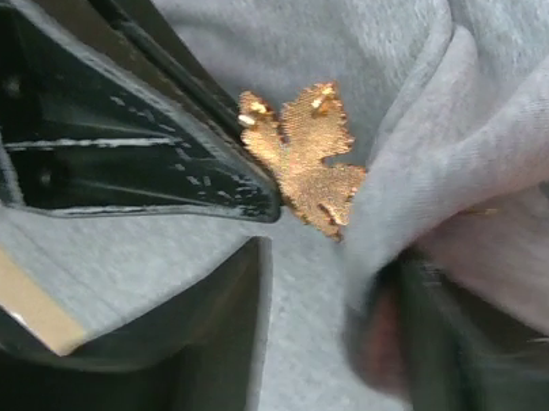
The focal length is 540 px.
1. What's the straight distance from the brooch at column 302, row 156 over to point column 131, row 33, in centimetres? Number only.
6.1
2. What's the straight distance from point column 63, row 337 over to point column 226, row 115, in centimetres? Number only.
23.1
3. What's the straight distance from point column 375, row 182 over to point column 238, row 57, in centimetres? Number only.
14.0
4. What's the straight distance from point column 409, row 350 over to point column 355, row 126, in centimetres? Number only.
11.3
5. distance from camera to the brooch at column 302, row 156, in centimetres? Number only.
14.3
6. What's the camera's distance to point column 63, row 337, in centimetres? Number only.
32.9
